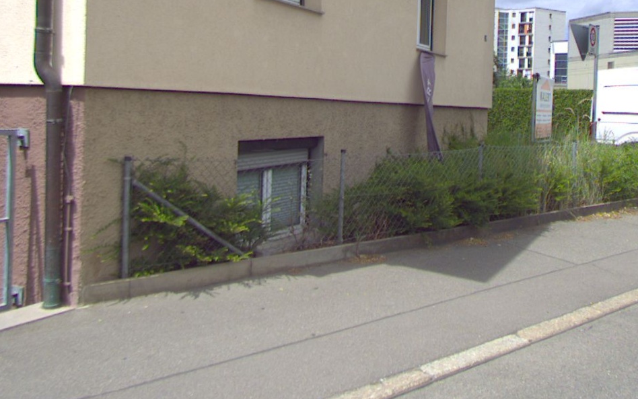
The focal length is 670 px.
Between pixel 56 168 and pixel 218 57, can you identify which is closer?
pixel 56 168

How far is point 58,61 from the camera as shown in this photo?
4523 millimetres

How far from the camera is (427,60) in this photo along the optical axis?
9.18 m

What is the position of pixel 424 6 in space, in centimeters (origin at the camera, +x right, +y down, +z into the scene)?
(168, -294, 1027)

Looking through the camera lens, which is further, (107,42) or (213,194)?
(213,194)

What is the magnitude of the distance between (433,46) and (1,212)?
7034 mm

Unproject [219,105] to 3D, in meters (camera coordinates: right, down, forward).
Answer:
(-0.85, -0.77, 5.67)

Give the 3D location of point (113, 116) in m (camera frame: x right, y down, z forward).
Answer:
(-1.43, -0.56, 4.70)

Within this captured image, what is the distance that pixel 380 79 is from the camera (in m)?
8.17

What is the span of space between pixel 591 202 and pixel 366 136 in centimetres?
320

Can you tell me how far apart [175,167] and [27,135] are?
106 centimetres

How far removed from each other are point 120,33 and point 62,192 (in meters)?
1.11

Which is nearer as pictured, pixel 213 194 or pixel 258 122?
pixel 213 194

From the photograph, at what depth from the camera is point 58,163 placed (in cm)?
447

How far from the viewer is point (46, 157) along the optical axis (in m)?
4.63

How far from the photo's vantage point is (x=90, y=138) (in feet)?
14.9

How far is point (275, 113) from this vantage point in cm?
637

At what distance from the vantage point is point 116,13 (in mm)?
4572

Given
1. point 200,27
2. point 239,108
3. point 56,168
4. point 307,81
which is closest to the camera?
point 56,168

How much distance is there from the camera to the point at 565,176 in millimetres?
8241

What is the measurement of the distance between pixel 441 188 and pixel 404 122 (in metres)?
2.54

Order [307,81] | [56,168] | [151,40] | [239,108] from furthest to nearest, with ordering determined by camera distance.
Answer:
[307,81], [239,108], [151,40], [56,168]

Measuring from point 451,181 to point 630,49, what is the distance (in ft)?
202
